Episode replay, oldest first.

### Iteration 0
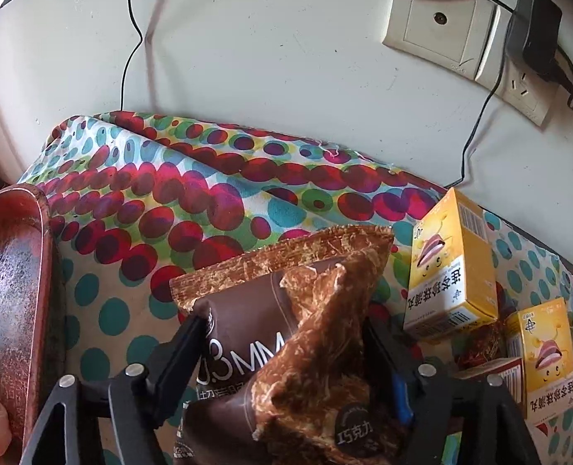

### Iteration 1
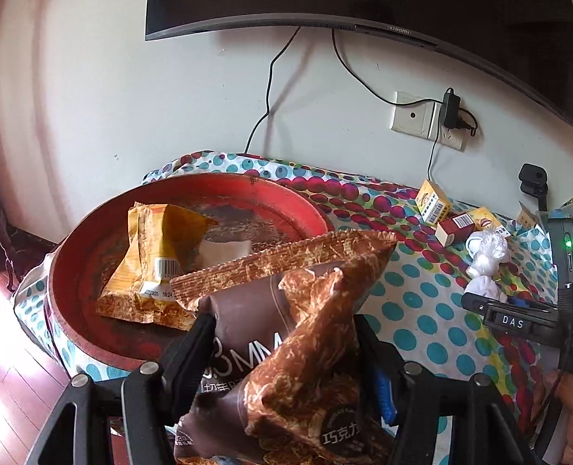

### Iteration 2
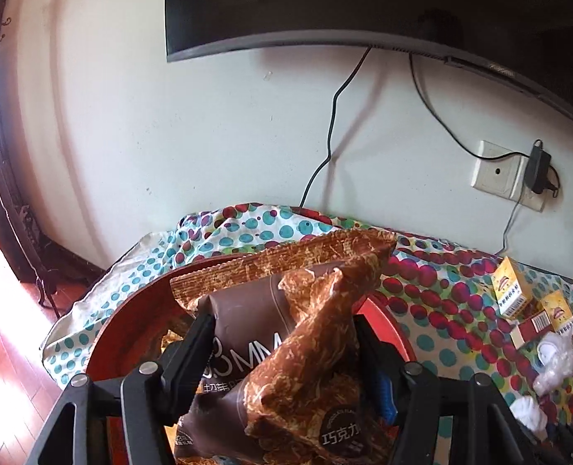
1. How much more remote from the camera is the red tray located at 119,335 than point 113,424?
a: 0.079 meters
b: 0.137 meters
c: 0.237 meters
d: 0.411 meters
a
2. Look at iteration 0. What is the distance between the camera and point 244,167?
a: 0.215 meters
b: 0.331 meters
a
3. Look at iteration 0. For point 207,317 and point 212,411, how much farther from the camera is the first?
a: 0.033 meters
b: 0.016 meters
a
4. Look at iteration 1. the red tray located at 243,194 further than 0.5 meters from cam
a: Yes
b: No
b
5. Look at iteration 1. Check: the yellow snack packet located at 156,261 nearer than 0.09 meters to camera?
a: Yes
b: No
b
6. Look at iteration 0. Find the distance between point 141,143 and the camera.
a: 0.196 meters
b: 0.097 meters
a
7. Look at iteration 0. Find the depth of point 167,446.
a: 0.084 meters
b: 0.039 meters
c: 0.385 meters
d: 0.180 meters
a
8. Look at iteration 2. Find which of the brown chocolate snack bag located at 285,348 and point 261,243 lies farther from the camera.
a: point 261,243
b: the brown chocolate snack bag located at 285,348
a
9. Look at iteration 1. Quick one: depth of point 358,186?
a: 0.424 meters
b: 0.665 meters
a
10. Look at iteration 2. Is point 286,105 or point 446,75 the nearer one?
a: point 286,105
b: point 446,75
b
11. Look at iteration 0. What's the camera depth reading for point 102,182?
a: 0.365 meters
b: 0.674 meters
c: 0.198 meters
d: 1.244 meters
c
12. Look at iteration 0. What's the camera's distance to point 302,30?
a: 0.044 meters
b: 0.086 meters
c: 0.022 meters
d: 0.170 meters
d
